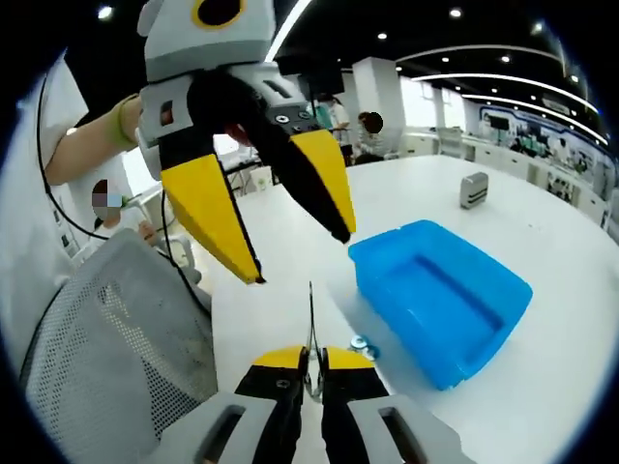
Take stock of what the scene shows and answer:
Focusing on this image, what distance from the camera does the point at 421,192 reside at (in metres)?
0.440

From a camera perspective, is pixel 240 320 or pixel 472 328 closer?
pixel 472 328

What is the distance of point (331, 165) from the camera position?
0.235 feet

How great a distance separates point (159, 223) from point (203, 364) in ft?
13.711

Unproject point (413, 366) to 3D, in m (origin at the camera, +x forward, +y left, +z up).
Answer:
(0.134, -0.084, -0.099)

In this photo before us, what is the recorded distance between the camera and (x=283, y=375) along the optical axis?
70 millimetres

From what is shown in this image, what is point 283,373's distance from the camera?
7.1cm

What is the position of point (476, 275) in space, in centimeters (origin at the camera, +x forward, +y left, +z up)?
(16.1, -17.2, -2.9)

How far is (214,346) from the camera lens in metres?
0.182

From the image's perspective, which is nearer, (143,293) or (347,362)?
(347,362)

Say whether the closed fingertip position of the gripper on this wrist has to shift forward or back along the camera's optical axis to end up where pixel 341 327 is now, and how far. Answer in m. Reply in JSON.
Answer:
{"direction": "forward", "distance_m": 0.061}

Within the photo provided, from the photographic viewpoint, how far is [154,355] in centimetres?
12.5

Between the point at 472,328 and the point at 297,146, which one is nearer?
the point at 297,146

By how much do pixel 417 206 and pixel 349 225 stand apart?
37.9 centimetres

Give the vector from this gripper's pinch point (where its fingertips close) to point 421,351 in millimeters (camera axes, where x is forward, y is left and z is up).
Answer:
(1, -80, -18)

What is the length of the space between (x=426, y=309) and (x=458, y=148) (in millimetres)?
2894

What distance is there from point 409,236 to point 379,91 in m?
4.047

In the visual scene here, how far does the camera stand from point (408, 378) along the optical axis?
126mm

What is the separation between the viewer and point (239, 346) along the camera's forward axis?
18.2 centimetres

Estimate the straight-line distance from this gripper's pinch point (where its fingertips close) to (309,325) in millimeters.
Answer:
71

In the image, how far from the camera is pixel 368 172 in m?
0.659

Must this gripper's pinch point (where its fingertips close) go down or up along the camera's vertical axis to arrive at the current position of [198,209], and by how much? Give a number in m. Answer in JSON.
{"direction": "up", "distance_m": 0.073}

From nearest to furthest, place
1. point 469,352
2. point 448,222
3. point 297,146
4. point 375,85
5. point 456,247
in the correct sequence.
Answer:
point 297,146 < point 469,352 < point 456,247 < point 448,222 < point 375,85

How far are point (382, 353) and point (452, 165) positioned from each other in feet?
2.869

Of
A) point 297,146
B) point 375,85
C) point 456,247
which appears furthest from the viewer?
point 375,85

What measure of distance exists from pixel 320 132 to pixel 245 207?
52.4 centimetres

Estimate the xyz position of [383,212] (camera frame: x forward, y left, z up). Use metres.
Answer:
(0.378, -0.140, 0.070)
